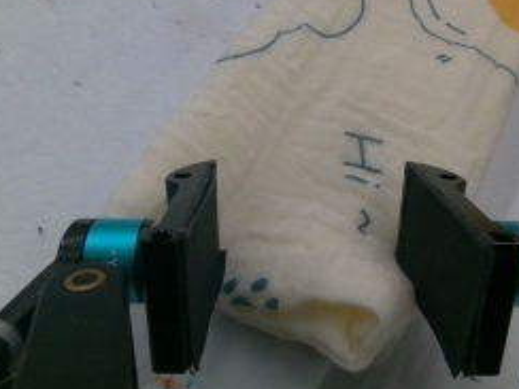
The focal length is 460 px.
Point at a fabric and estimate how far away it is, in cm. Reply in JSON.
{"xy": [364, 81], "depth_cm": 12.8}
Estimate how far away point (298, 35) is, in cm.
13.7
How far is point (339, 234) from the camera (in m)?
0.10
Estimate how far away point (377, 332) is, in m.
0.09
